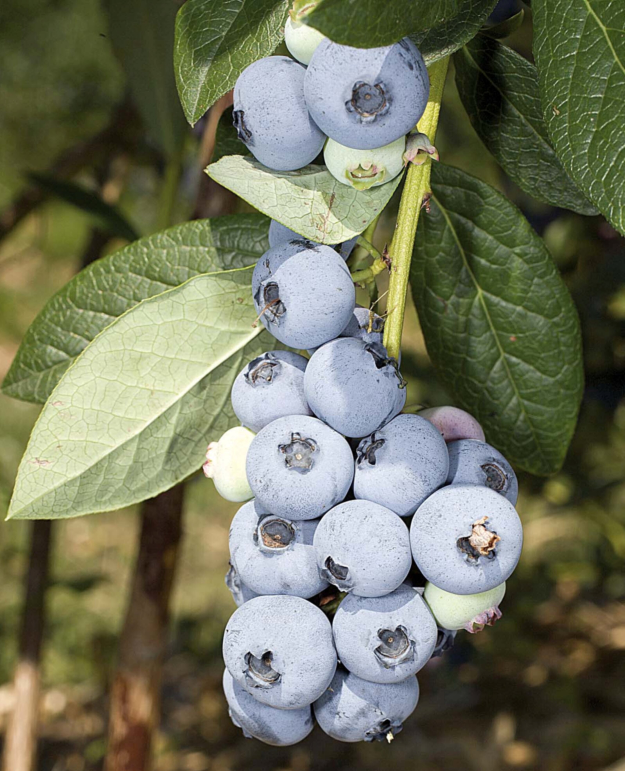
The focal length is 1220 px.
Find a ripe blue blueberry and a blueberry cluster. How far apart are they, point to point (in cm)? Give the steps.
Ripe blue blueberry: at (367, 92), depth ≈ 17.2 cm
Blueberry cluster: at (344, 439), depth ≈ 18.6 cm
Difference across the image ≈ 4.9 cm
Depth difference = 18.6 - 17.2 = 1.4 cm
Distance = sqrt(difference across the image^2 + depth difference^2) = sqrt(4.9^2 + 1.4^2) = 5.1 cm
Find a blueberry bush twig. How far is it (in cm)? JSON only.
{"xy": [410, 217], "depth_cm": 18.5}
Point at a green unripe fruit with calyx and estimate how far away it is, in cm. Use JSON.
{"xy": [364, 163], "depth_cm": 18.2}
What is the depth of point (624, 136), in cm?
18.3
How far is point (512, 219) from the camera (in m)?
0.242
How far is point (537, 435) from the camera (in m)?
0.249
